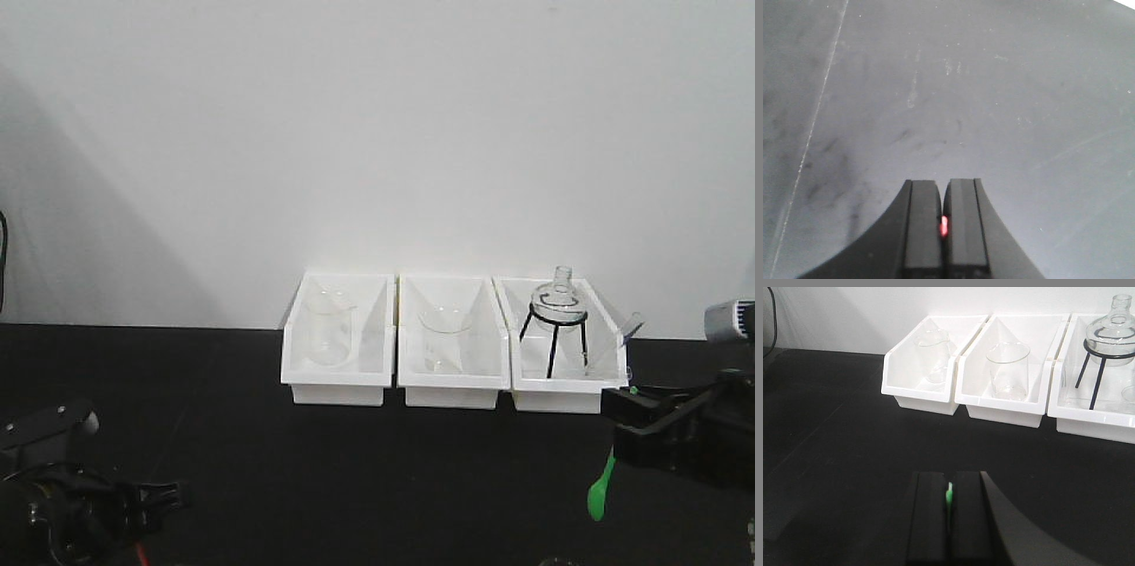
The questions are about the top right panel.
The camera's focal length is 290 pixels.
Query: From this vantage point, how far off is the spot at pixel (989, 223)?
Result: 8.6 cm.
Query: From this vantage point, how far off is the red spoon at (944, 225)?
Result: 8.6 cm.
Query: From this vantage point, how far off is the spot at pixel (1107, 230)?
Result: 25.9 cm.
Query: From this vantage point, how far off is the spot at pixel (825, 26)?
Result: 23.2 cm.
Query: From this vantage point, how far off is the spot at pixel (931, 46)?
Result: 25.9 cm.
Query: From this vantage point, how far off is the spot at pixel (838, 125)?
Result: 21.1 cm.
